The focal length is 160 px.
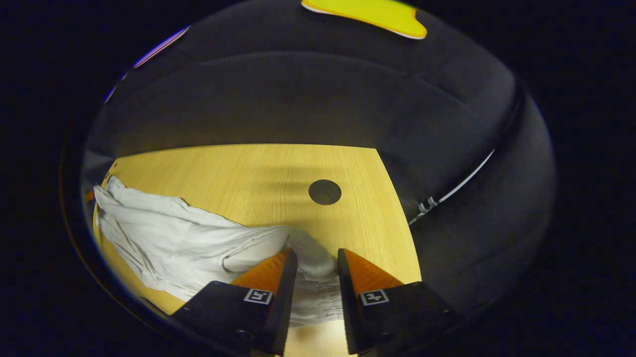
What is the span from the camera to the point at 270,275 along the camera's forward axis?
9.4 cm

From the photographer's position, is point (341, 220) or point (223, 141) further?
point (223, 141)

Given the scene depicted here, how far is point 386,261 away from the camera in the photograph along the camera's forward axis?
19.3cm

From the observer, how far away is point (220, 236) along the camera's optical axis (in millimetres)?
177

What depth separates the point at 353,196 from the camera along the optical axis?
0.27m

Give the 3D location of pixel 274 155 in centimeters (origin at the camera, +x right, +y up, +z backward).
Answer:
(-9.6, 6.6, -32.9)

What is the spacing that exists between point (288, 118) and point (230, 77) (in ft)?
0.50

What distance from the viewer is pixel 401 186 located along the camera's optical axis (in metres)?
0.42

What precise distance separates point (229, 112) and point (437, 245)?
2.018 feet

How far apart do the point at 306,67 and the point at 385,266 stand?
0.36 metres

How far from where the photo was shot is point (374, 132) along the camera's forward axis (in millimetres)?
321

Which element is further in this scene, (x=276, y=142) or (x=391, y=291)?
(x=276, y=142)

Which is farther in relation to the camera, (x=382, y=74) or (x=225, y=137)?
(x=225, y=137)

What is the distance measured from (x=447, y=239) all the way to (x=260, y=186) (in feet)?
1.52

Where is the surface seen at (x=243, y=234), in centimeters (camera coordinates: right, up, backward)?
(-10.3, -8.1, -18.8)

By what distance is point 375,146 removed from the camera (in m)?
0.36

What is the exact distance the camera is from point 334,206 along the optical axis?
255 mm

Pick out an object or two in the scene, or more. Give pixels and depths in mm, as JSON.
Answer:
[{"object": "wooden table", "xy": [248, 169], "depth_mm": 291}]
